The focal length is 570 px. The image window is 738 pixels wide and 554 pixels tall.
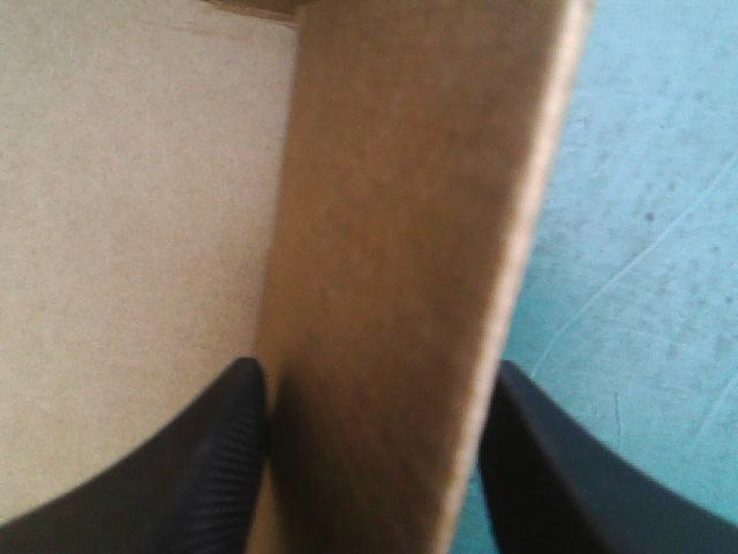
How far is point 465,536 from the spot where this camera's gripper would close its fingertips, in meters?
0.079

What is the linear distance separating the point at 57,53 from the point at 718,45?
0.586 feet

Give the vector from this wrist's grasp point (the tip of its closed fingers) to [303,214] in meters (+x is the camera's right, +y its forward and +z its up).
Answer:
(-0.016, 0.012, 0.041)

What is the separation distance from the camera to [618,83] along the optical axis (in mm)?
151

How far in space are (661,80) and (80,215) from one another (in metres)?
0.166

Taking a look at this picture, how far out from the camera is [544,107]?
2.53 inches

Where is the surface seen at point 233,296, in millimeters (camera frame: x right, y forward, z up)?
(-40, 168, -14)

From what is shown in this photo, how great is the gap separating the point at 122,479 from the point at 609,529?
2.36 inches

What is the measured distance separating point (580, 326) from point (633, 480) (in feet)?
0.287

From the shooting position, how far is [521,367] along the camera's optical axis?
164mm

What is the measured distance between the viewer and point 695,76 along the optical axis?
14.9cm

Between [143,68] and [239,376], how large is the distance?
0.328ft

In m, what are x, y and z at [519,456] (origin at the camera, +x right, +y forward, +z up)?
(0.025, 0.094, -0.034)

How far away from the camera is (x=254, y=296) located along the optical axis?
167 millimetres

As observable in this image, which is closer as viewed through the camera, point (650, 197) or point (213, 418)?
point (213, 418)

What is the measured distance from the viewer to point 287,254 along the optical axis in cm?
14.4

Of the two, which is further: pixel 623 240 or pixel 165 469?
pixel 623 240

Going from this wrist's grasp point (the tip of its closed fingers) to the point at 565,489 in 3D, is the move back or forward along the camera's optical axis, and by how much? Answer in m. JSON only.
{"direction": "back", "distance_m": 0.048}

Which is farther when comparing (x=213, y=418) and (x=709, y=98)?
(x=709, y=98)

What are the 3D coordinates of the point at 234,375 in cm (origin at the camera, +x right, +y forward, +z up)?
(-2.5, 10.7, -2.4)

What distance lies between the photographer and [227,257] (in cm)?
16.7

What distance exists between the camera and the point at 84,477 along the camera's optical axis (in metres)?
0.181

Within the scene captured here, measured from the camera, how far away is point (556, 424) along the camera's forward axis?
0.092m

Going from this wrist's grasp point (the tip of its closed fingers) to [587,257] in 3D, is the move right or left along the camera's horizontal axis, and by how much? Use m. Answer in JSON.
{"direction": "right", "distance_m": 0.059}
